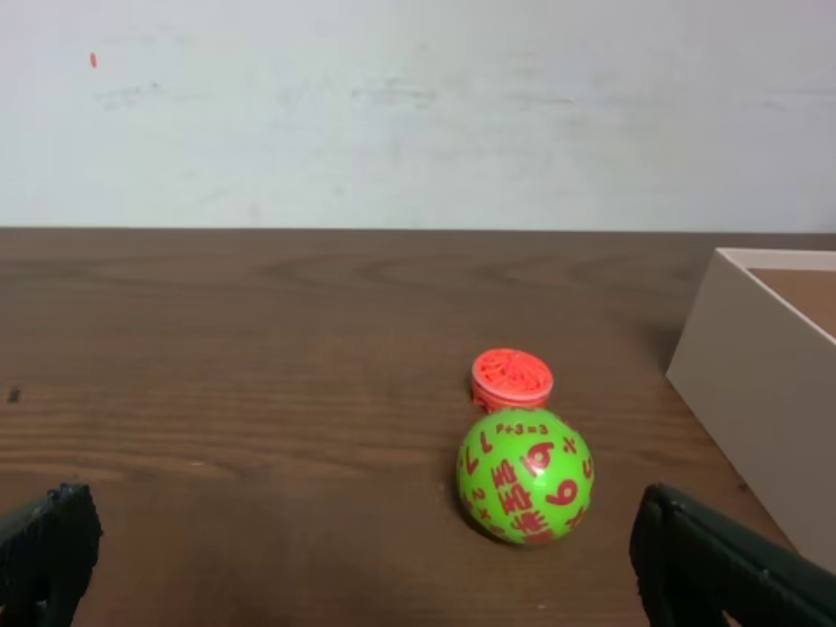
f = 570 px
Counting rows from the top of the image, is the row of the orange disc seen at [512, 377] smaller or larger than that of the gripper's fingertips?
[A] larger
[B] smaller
B
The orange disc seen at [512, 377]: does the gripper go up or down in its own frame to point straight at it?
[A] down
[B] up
A
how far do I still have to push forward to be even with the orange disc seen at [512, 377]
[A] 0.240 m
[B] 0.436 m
A
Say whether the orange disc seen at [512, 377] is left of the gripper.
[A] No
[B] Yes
A
